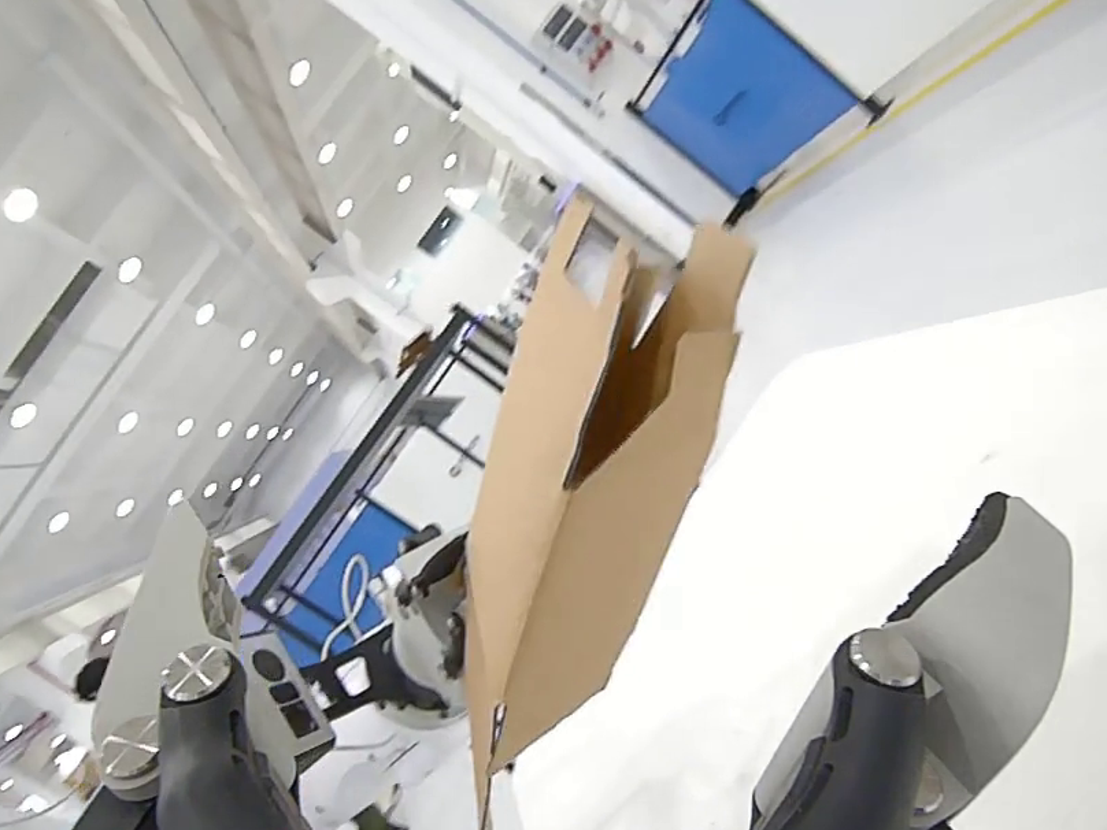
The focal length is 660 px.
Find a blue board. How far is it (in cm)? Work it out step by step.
Position in the image: (743, 97)
Edges: (683, 51), (799, 147)
Span in the image = √((799 - 683)² + (147 - 51)²) = 151 px
Real span ≈ 80.2 cm
Depth = focal length · real span / span in the image = 660 · 80.2 / 151 = 350.5 cm
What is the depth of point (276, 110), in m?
4.515
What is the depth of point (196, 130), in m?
4.010
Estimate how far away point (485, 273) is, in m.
5.756
